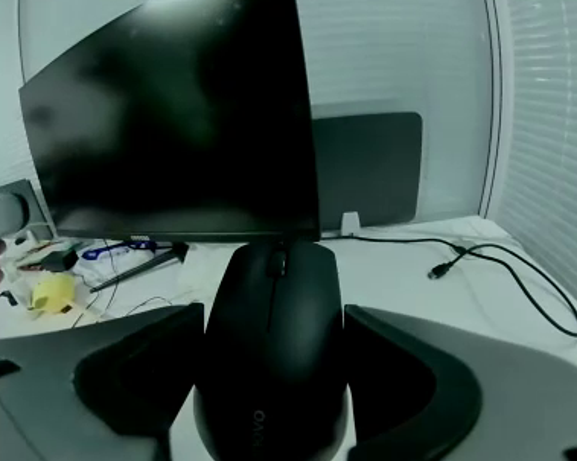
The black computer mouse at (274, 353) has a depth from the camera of 9.4 centimeters.
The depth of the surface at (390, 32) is 33.8 centimeters.
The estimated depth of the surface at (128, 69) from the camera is 23.1 centimeters.
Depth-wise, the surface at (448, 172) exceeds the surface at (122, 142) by 19.1 centimeters.
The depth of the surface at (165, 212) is 33.4 centimeters.
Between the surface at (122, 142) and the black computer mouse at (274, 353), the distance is 36.6 centimeters.
